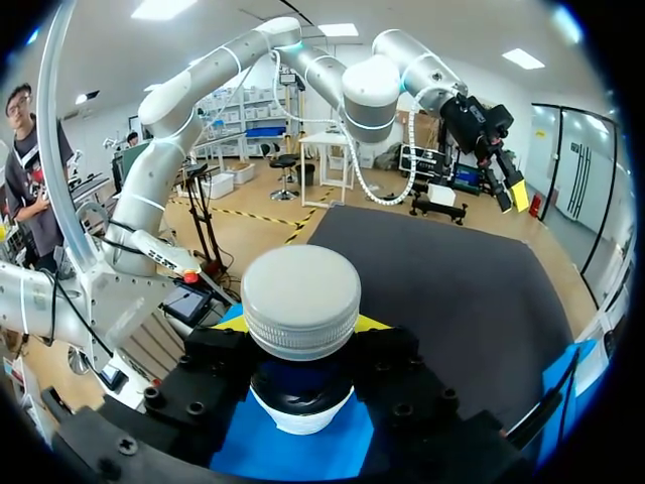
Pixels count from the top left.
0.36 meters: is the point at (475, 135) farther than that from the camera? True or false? false
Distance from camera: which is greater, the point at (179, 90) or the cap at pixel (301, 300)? the point at (179, 90)
